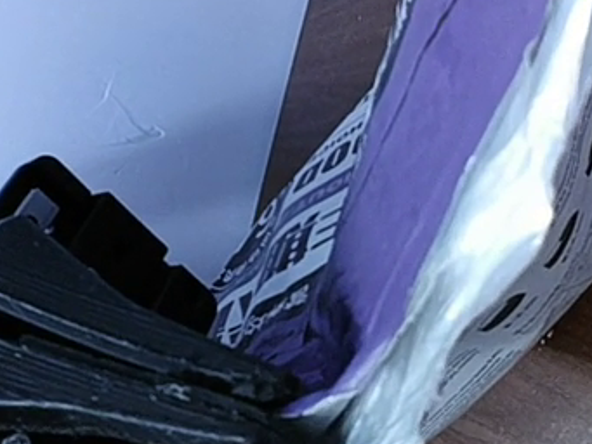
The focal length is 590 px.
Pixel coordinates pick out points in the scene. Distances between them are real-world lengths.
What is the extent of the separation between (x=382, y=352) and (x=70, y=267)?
2.59 inches

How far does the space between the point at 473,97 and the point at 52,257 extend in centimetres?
8.2

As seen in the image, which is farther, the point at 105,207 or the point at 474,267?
the point at 105,207

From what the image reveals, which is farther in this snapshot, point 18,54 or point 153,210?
point 153,210

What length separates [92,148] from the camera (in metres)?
0.683

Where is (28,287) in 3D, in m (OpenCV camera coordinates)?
(-0.050, 0.013, 0.102)

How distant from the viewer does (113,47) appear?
0.682 meters

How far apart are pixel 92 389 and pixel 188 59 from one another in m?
0.686

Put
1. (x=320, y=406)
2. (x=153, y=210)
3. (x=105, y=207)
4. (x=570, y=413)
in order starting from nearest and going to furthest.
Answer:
1. (x=320, y=406)
2. (x=105, y=207)
3. (x=570, y=413)
4. (x=153, y=210)

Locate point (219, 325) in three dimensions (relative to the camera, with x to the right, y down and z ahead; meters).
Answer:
(-0.022, 0.031, 0.171)

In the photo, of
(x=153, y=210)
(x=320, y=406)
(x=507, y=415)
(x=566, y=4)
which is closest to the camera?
(x=566, y=4)

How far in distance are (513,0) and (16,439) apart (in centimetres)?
11.2

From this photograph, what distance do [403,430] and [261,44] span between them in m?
0.748

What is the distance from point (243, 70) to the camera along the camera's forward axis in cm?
75.6

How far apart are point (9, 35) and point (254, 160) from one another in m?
0.354

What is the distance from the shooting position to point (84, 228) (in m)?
0.154

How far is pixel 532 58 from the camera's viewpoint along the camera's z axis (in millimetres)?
49

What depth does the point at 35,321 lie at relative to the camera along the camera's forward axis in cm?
9.8

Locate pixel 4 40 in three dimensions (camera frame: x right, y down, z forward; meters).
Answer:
(-0.349, -0.214, 0.622)

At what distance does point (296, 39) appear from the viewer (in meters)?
0.784

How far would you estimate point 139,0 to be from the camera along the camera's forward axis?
68.9 centimetres

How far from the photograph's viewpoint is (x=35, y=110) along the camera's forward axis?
25.54 inches

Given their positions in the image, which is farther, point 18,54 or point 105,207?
point 18,54
